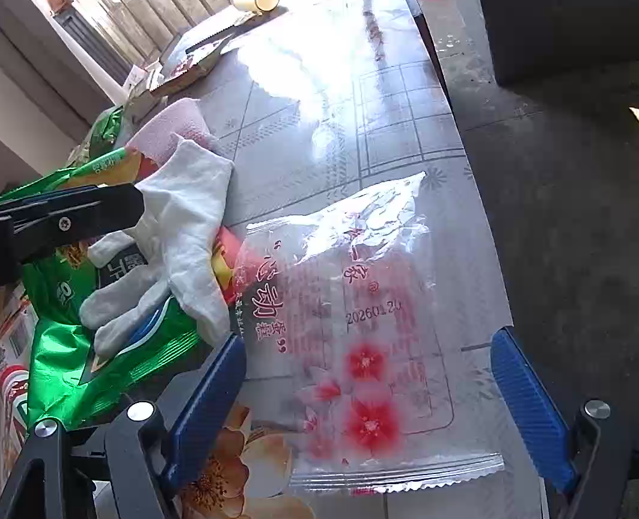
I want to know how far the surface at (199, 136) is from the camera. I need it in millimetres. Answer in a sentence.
The z-distance from the camera to the surface at (199, 136) is 270 millimetres.
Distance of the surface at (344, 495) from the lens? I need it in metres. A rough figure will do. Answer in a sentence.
The surface at (344, 495) sits 0.13 metres from the camera.
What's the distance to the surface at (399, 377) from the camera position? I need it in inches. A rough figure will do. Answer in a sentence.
The surface at (399, 377) lies at roughly 6 inches from the camera.
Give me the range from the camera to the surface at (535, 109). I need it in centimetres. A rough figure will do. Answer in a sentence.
The surface at (535, 109) has a depth from the camera of 71 centimetres.
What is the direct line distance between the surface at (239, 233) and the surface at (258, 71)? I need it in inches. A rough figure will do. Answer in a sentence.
The distance from the surface at (239, 233) to the surface at (258, 71) is 8 inches.
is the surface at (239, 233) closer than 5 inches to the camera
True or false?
False
